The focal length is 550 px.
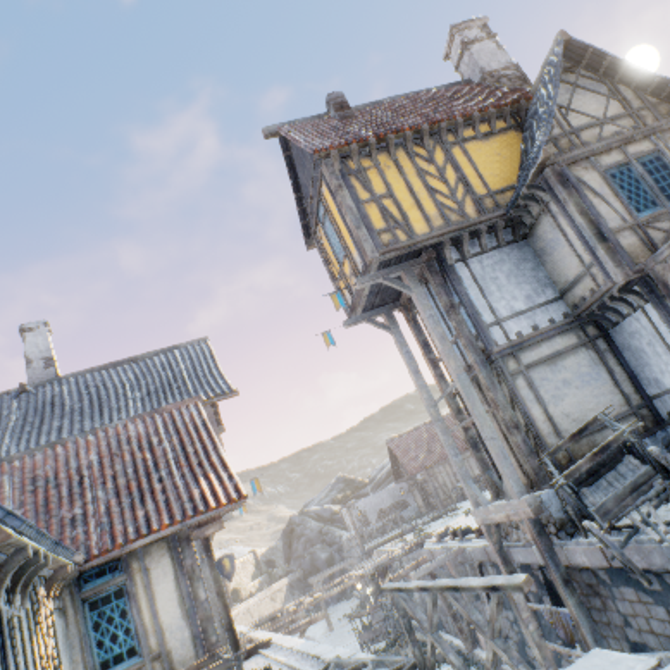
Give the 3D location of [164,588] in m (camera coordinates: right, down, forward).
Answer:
(-3.19, 4.69, 11.51)

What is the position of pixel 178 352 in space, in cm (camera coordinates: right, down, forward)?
(-566, 44, 2084)

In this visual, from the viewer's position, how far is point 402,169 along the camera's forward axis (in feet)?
44.3

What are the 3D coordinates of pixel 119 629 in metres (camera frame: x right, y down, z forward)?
(-3.85, 5.20, 11.11)

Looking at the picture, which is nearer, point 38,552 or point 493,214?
point 38,552

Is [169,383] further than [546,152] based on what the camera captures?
Yes

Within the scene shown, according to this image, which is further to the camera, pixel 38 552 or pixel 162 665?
pixel 162 665

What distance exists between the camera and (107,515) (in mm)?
11950

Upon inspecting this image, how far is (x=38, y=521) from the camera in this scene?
469 inches

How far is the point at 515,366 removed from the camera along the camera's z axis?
499 inches

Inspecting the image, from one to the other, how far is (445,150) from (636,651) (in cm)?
1133

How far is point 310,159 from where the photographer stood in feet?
48.5

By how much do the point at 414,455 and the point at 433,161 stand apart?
3154 cm

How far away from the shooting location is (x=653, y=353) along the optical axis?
1191 centimetres

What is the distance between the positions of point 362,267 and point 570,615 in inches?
328

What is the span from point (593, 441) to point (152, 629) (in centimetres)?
956

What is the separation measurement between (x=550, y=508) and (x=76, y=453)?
10.5 metres

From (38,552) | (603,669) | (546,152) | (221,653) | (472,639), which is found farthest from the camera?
(472,639)

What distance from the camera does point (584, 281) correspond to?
12.2m

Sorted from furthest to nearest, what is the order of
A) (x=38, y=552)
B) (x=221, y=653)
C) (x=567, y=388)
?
(x=567, y=388) → (x=221, y=653) → (x=38, y=552)

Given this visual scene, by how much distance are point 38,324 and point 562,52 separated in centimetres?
1895

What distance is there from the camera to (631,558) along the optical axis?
30.0 ft

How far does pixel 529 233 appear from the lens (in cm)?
1360
